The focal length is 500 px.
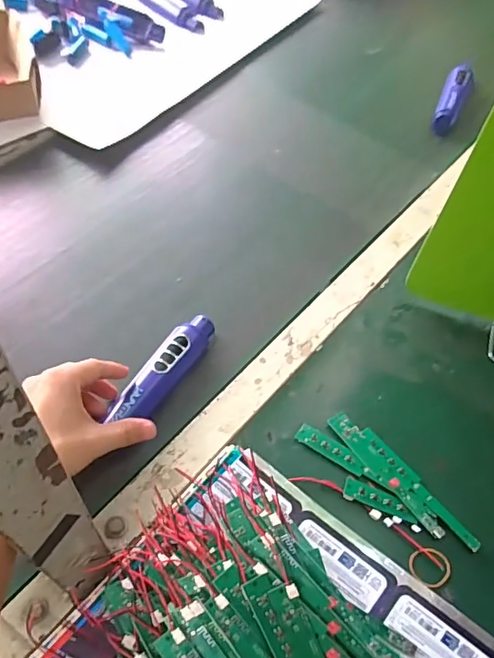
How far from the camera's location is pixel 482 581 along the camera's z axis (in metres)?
0.378

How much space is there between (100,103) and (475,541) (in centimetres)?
71.1

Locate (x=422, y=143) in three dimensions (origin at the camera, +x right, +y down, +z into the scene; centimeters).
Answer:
(24.8, -24.6, 80.7)

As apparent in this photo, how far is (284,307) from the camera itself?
565 mm

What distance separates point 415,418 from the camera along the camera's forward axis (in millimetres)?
483

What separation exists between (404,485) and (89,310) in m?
0.363

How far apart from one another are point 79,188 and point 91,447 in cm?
40.6

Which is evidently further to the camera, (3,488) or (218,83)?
(218,83)

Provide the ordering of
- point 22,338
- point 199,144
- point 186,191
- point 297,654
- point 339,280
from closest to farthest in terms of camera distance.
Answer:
point 297,654
point 22,338
point 339,280
point 186,191
point 199,144

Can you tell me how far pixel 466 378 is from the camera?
52.2cm

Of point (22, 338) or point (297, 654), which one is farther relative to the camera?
point (22, 338)

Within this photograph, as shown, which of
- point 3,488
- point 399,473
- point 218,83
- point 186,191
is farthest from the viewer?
point 218,83

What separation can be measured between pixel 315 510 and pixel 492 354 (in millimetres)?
279

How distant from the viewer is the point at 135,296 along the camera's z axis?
56.6cm

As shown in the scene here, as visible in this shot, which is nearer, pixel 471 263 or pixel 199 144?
pixel 471 263

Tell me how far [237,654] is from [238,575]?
0.051m

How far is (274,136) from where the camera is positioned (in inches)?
31.12

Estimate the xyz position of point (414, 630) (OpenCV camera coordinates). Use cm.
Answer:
(12.9, 23.0, 33.9)

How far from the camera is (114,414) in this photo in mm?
430

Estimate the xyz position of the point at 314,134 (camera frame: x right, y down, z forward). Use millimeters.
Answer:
(94, -258, 805)

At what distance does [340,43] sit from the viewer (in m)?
0.940

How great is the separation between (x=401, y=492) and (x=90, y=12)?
2.724 feet

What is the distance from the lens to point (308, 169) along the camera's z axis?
2.441 ft
